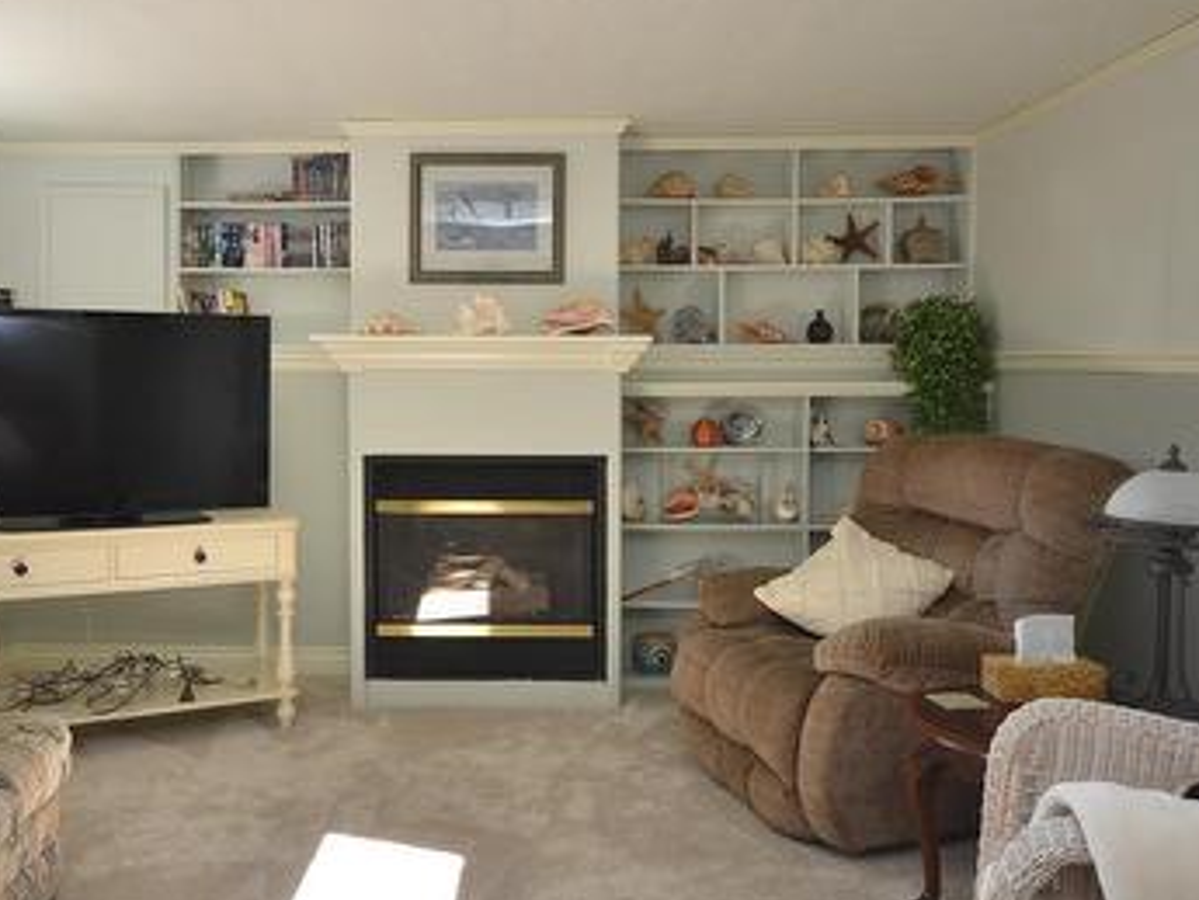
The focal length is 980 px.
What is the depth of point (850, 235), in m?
4.113
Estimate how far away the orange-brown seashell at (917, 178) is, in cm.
405.9
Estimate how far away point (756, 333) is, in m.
4.145
